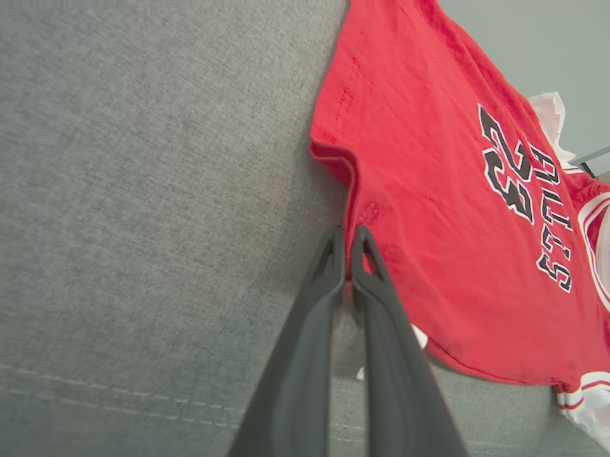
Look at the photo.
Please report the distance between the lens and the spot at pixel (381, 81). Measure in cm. 17.0 centimeters.
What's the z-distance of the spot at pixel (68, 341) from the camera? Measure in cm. 9.8 centimeters.
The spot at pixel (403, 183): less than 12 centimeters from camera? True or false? False.
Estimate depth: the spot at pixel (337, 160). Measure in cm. 13.3 centimeters.
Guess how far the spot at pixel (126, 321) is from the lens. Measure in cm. 10.4 centimeters.
